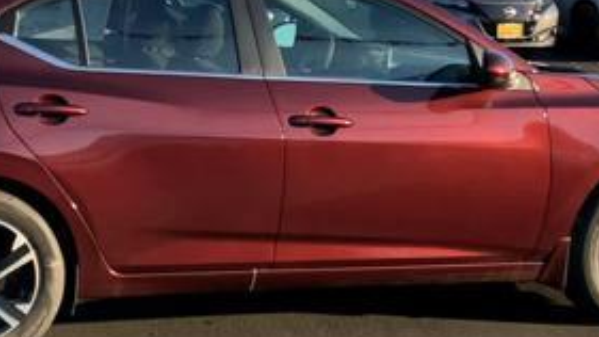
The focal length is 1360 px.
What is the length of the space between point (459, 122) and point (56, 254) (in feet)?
5.68

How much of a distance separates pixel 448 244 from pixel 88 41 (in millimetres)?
1714

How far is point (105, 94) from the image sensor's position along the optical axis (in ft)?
16.8

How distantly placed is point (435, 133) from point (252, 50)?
0.83 meters

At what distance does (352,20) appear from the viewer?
18.4 ft

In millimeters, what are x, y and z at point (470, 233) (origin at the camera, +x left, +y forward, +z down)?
(-708, 5712, 271)

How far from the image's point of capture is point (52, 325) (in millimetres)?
5572

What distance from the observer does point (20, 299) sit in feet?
17.0

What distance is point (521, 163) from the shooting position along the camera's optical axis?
571 cm

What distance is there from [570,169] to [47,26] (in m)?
2.26

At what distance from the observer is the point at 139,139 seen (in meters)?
5.12

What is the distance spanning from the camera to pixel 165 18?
17.5ft

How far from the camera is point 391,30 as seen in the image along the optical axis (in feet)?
18.6

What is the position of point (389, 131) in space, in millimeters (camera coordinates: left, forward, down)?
(-357, 5478, -150)

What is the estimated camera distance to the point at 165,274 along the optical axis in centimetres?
531

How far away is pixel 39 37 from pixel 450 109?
1.70 meters

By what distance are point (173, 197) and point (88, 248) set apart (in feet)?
1.25

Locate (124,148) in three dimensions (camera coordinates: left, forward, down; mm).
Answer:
(661, 5104, -77)
